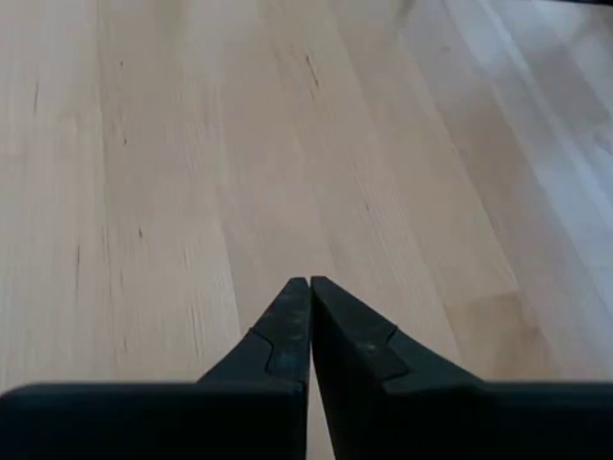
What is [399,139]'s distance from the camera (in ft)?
0.775

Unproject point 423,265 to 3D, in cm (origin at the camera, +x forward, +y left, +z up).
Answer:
(20.4, -5.5, -1.7)

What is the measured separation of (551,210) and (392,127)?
102mm

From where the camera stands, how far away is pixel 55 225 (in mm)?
154

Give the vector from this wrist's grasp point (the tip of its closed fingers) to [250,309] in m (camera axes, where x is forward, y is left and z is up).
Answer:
(0.056, 0.022, -0.014)

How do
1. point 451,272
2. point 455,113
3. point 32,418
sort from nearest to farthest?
point 32,418
point 451,272
point 455,113

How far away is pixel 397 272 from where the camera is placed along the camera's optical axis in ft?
0.647

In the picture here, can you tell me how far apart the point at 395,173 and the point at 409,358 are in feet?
0.556

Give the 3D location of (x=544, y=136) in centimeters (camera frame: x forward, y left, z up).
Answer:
(27.9, -15.1, 6.0)

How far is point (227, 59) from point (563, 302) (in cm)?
21.6

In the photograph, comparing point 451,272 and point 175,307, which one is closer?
point 175,307

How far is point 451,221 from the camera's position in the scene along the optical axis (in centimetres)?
22.2

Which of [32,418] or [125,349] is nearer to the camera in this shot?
[32,418]

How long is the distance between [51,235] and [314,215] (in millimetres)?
112

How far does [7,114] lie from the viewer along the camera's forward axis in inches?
6.57

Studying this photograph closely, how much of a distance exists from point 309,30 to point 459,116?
0.346 feet

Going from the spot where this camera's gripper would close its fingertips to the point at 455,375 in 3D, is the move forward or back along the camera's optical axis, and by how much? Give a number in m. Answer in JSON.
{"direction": "back", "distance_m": 0.049}

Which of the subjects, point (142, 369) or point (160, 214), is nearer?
point (142, 369)

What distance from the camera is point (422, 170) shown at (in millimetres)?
231

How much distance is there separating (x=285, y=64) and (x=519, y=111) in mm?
158

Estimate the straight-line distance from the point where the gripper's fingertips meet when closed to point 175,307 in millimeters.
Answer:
70

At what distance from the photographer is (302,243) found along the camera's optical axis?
0.615 feet

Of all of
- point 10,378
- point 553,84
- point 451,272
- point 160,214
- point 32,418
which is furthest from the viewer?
point 553,84

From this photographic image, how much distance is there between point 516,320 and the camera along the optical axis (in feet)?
0.680

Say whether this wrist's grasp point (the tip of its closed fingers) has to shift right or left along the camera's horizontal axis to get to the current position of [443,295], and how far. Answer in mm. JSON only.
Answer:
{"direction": "right", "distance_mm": 64}

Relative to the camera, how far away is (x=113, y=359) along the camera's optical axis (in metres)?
0.141

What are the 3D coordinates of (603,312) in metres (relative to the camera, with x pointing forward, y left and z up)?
(0.227, -0.151, -0.042)
